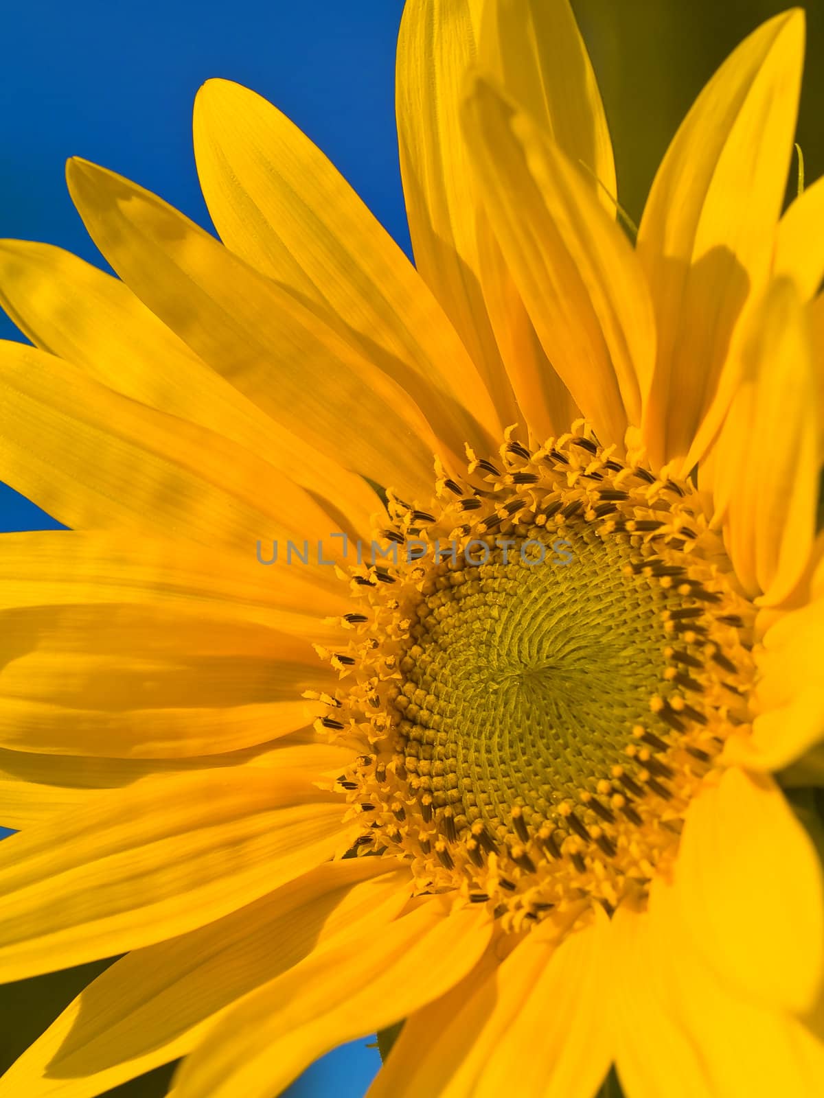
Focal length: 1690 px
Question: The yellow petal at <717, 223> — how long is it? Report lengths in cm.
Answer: 6.1 cm

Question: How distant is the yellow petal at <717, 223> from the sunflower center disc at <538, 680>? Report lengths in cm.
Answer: 7.4 cm

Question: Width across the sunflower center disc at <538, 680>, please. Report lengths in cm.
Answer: 7.2 cm

